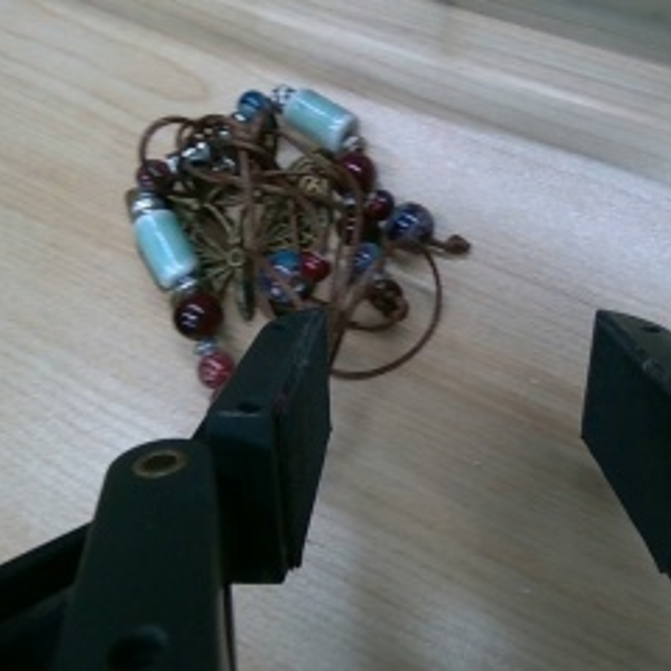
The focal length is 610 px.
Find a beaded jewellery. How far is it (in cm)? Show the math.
Location: (261, 230)
Edge pixels: (255, 93), (343, 375)
Size in pixels = √((343 - 255)² + (375 - 93)²) = 295 px
Real size ≈ 6.5 cm
Depth = focal length · real size / size in pixels = 610 · 6.5 / 295 = 13.4 cm
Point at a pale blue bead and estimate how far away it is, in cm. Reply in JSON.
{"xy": [166, 250], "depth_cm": 12.2}
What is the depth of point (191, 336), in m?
0.12
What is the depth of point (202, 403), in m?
0.13
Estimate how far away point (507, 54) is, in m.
0.14
